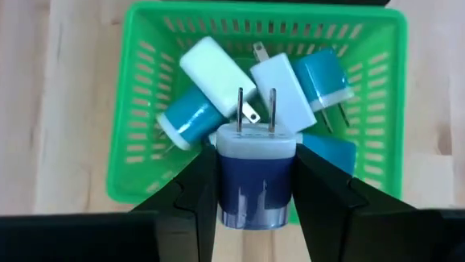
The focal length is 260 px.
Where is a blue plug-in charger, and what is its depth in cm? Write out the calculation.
Position in the image: (319, 72)
Opposite edges: (308, 100), (346, 81)
Apparent size = √((346 - 308)² + (100 - 81)²) = 42 px
Real size ≈ 2.6 cm
Distance = focal length × real size / apparent size = 260 × 2.6 / 42 = 16.1 cm
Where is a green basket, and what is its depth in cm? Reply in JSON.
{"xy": [298, 28], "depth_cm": 15.4}
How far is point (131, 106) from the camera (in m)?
0.153
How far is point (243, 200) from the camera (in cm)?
9.2
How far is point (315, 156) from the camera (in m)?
0.092
